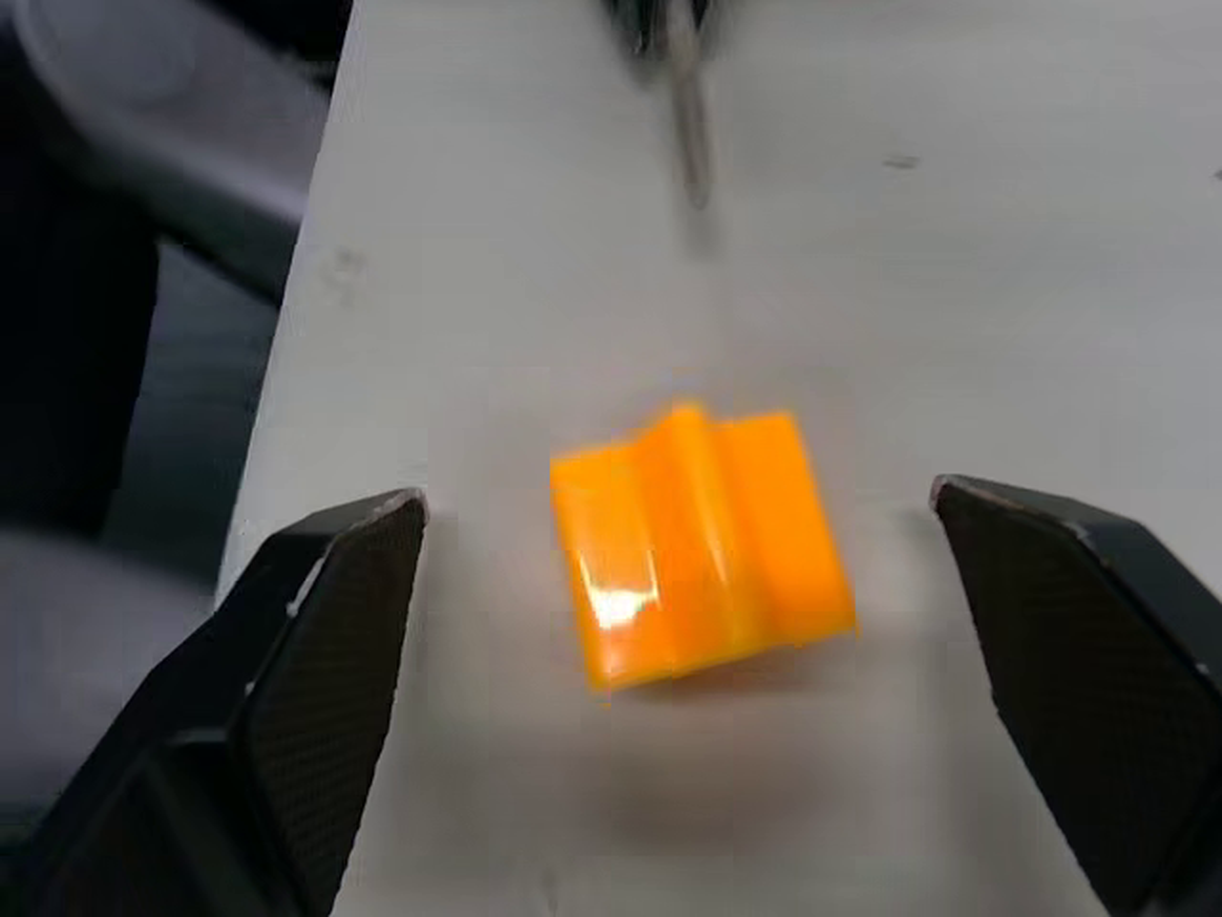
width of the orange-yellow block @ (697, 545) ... 0.031m.
